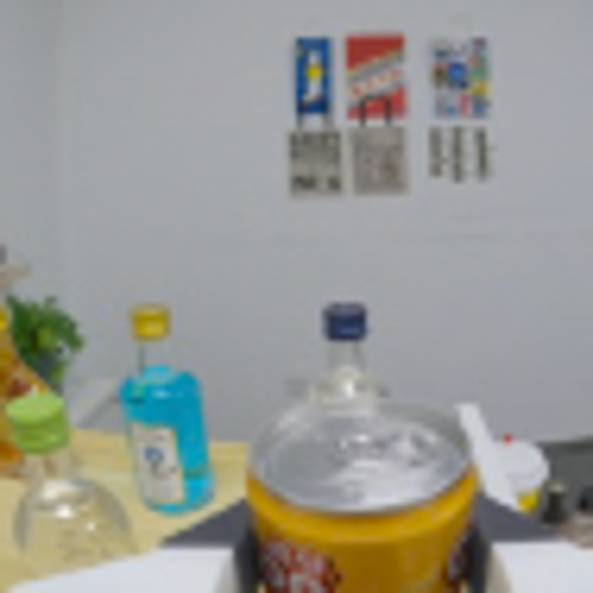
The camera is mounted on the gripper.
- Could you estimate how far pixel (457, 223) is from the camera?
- About 1863 mm.
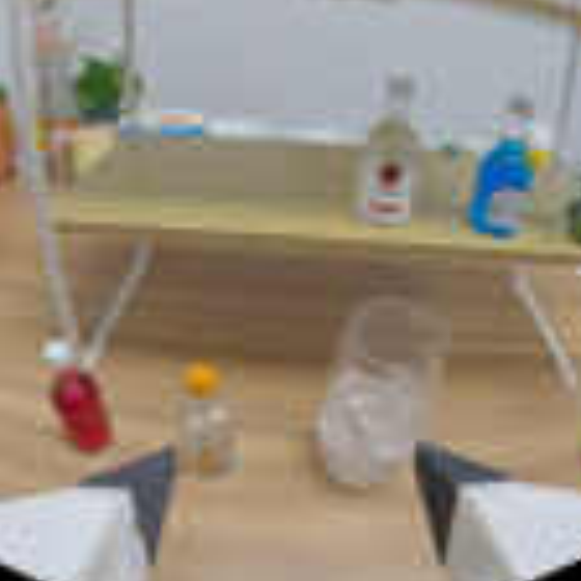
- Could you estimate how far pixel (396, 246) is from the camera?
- About 290 mm.
